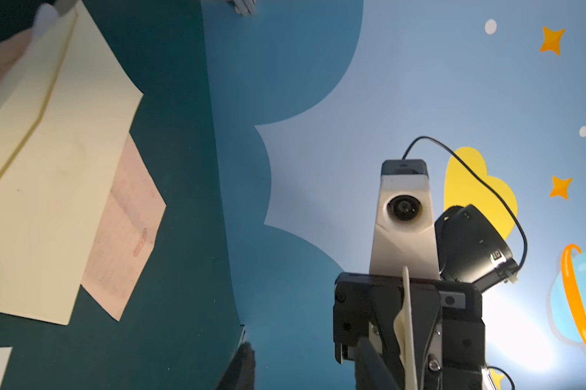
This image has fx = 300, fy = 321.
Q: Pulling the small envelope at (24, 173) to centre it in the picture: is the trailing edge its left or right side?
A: left
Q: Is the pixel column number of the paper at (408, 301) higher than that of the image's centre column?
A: yes
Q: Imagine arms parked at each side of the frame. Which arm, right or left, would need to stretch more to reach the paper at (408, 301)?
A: left
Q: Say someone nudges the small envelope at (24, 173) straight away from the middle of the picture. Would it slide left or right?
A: left
